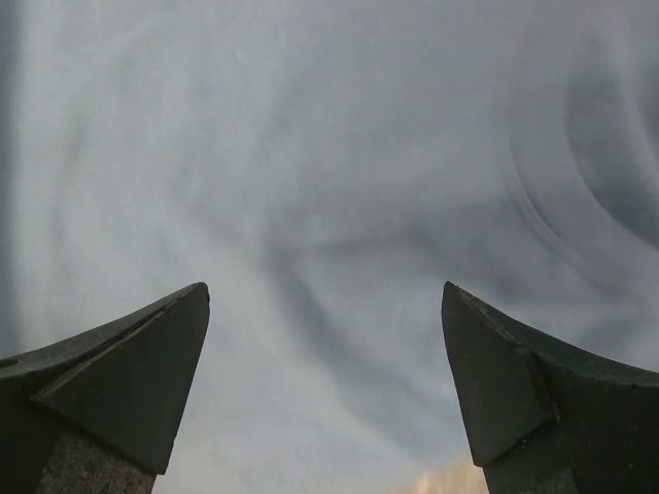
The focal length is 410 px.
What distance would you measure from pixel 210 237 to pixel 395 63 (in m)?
0.120

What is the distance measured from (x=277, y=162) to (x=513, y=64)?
0.108m

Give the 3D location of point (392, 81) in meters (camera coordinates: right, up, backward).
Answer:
(0.023, 0.069, -0.171)

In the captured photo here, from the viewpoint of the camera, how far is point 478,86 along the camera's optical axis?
0.549 feet

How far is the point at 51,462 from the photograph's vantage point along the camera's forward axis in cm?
7.0

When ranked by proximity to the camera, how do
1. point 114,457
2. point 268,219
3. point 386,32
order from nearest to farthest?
point 114,457 < point 386,32 < point 268,219

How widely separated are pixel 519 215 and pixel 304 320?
0.381ft

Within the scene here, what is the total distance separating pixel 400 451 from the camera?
22.8cm

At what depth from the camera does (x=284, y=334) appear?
0.708ft

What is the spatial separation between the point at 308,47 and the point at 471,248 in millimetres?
115

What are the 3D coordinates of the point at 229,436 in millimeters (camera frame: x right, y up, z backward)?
(-66, -116, -243)

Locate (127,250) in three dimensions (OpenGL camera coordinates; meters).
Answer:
(-0.111, -0.003, -0.212)

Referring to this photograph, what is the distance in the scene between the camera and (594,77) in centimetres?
16.1

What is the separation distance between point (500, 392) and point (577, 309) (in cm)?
12.2

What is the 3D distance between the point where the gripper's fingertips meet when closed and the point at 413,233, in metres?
0.062

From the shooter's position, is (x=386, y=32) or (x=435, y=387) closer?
(x=386, y=32)

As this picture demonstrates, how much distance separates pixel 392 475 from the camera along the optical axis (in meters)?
0.234

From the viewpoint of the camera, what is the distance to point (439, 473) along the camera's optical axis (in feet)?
0.755

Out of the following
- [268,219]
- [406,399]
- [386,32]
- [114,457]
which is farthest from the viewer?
[406,399]

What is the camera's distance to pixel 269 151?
0.611 ft

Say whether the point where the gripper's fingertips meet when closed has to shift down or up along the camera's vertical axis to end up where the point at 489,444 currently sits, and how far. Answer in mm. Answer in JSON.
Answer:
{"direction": "down", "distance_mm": 32}

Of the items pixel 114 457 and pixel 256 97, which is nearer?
pixel 114 457

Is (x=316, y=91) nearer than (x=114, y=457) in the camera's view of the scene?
No

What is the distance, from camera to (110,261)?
21.6 cm

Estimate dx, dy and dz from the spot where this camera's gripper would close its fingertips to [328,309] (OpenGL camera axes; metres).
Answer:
(0.001, -0.015, -0.059)

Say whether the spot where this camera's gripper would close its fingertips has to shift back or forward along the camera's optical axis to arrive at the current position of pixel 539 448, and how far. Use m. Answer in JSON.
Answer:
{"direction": "back", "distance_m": 0.073}

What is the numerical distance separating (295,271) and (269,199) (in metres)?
0.038
